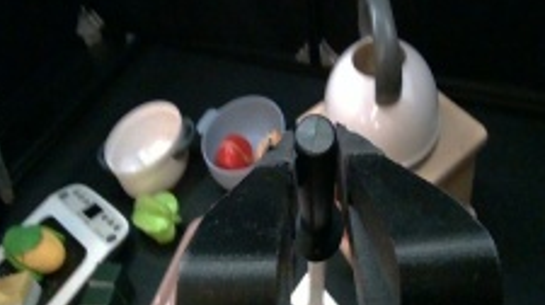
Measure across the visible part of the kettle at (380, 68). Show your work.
Real size ≈ 9.4 cm
Edges: (341, 55), (433, 86)
Size in the image = √((433 − 341)² + (86 − 55)²) = 97 px
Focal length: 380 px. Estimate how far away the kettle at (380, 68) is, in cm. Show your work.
Depth = focal length × real size / size in the image = 380 × 9.4 / 97 = 36.8 cm
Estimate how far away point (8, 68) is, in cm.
77.3
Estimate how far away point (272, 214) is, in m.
0.09
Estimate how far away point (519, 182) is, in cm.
47.7
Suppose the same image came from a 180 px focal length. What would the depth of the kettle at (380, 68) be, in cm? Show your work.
Depth = focal length × real size / size in the image = 180 × 9.4 / 97 = 17.4 cm
